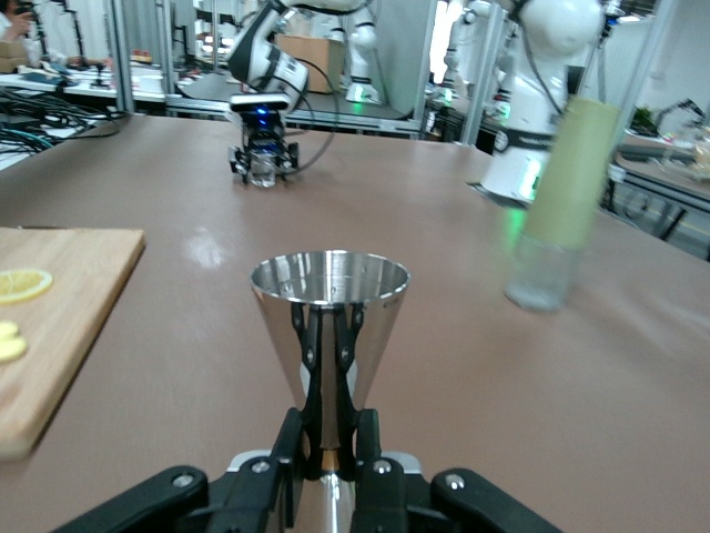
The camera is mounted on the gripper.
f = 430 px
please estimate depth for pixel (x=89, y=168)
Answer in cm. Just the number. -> 81.0
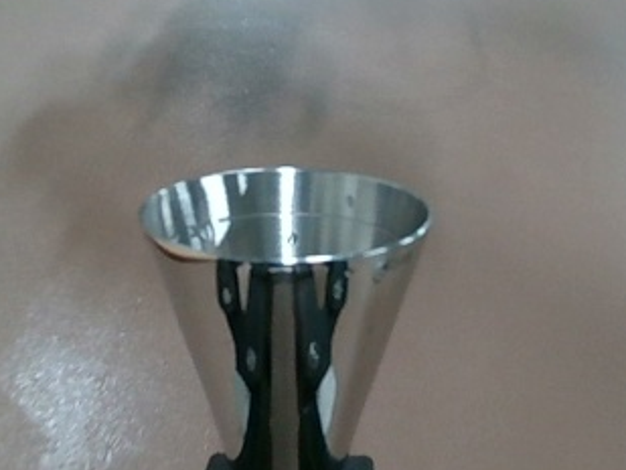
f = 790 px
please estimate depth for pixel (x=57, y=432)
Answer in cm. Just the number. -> 25.8
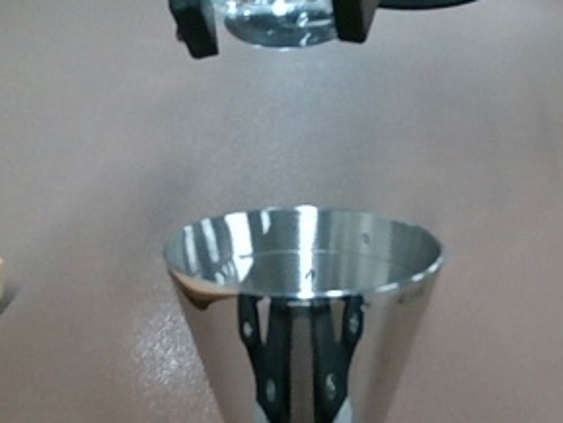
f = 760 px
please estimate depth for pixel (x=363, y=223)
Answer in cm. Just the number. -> 15.2
